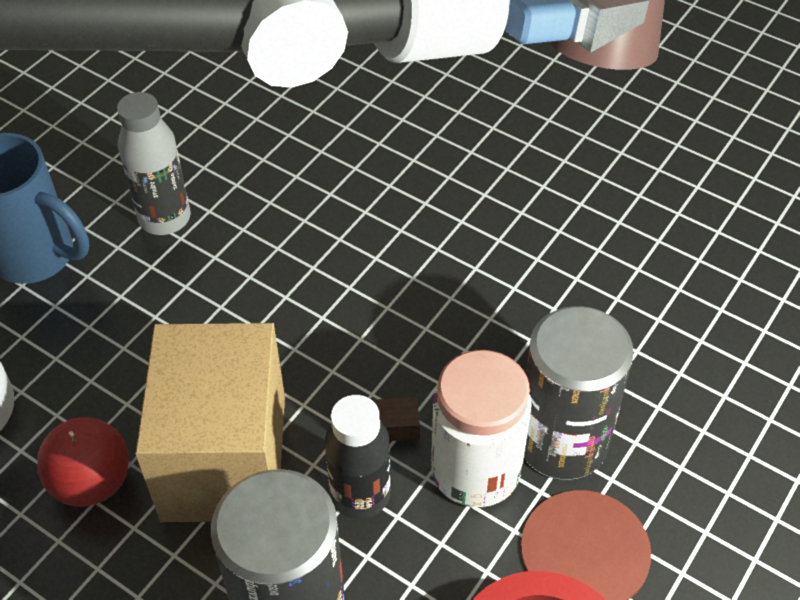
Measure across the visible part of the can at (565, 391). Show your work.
Real size ≈ 6.1 cm
Edge pixels: (528, 382), (620, 405)
Size in the image = sqrt((620 - 528)^2 + (405 - 382)^2) = 95 px
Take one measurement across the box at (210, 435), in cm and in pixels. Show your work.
Real size ≈ 13.5 cm
Edge pixels: (210, 324), (210, 521)
Size in the image = 521 - 324 = 197 px
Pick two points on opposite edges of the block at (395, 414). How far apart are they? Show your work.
Real size ≈ 3.0 cm
Edge pixels: (395, 398), (397, 440)
Size in the image = sqrt((397 - 395)^2 + (440 - 398)^2) = 42 px
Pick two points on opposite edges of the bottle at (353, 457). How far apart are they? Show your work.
Real size ≈ 4.1 cm
Edge pixels: (326, 457), (389, 457)
Size in the image = 389 - 326 = 63 px
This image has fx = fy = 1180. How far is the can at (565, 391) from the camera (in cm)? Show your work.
Depth = focal length * real size / size in the image = 1180 * 6.1 / 95 = 75.8 cm
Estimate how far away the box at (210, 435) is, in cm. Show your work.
Depth = focal length * real size / size in the image = 1180 * 13.5 / 197 = 80.9 cm
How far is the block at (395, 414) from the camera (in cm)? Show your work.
Depth = focal length * real size / size in the image = 1180 * 3.0 / 42 = 84.3 cm
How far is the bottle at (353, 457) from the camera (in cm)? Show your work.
Depth = focal length * real size / size in the image = 1180 * 4.1 / 63 = 76.8 cm
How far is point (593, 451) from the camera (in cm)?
80.1
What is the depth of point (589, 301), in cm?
92.6
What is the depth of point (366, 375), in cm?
88.4
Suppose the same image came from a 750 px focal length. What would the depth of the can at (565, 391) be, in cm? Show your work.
Depth = focal length * real size / size in the image = 750 * 6.1 / 95 = 48.2 cm
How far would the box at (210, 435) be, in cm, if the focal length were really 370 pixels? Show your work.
Depth = focal length * real size / size in the image = 370 * 13.5 / 197 = 25.4 cm
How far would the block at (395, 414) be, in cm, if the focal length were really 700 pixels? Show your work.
Depth = focal length * real size / size in the image = 700 * 3.0 / 42 = 50.0 cm
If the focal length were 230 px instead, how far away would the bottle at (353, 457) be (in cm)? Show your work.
Depth = focal length * real size / size in the image = 230 * 4.1 / 63 = 15.0 cm
